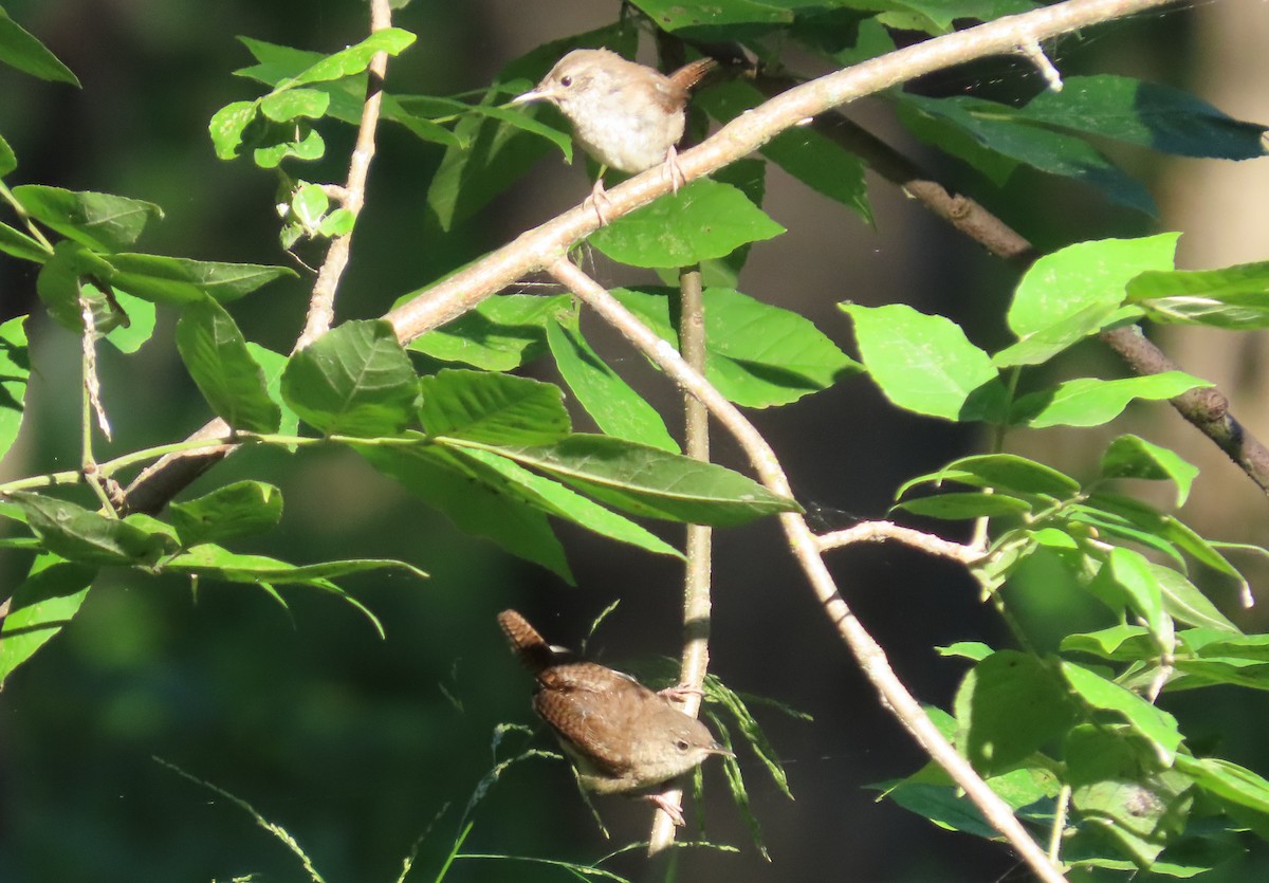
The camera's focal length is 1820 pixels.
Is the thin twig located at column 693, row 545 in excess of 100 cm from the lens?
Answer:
no
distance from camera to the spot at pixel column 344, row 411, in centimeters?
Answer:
51.3 cm from the camera.
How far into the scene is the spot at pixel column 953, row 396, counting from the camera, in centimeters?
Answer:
About 55.7 cm from the camera.
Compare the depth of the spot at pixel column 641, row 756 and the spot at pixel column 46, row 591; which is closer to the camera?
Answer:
The spot at pixel column 46, row 591 is nearer.
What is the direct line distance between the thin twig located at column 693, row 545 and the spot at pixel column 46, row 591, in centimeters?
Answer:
roughly 23.8 cm
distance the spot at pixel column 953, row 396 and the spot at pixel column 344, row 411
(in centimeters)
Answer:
Roughly 18.5 cm.
